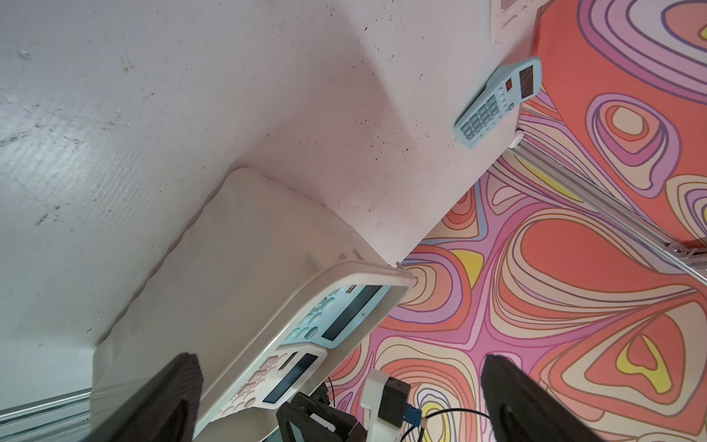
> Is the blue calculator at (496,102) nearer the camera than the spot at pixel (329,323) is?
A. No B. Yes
A.
